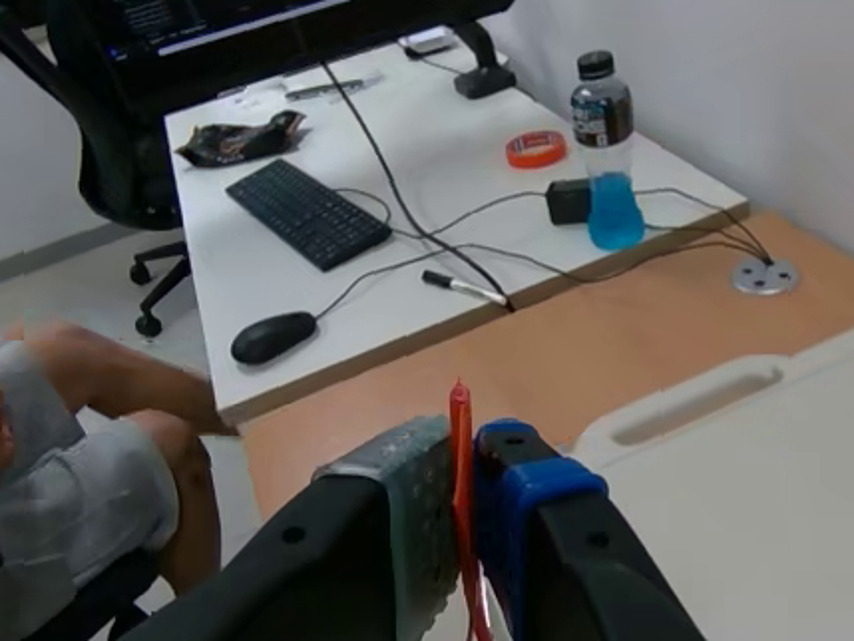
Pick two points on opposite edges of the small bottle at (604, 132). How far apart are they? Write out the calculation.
Real span ≈ 22.1 cm
Opposite edges: (597, 53), (616, 249)
Apparent span = √((616 - 597)² + (249 - 53)²) = 197 px
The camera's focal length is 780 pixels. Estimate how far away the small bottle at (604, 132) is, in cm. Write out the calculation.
Depth = focal length · real span / apparent span = 780 · 22.1 / 197 = 87.5 cm
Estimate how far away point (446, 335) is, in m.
0.903
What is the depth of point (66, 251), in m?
2.873
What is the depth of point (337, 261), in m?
1.036
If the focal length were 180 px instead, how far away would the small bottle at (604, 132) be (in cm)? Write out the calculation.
Depth = focal length · real span / apparent span = 180 · 22.1 / 197 = 20.2 cm
